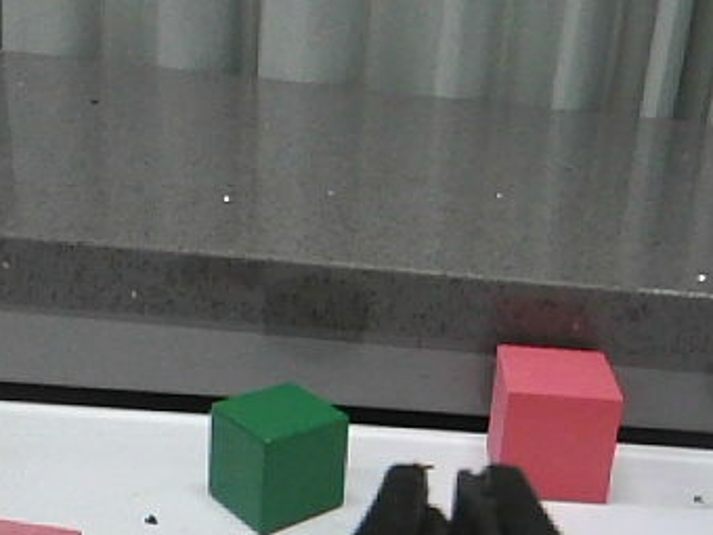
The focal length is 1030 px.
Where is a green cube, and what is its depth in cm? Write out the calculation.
Pixel: (279, 437)
Edge pixels: (278, 384), (278, 529)
Size in the image = 529 - 384 = 145 px
True size ~ 7.1 cm
Depth = focal length * true size / size in the image = 1030 * 7.1 / 145 = 50.4 cm
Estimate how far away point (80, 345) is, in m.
0.575
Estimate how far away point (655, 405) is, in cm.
60.0
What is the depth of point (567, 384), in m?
0.522
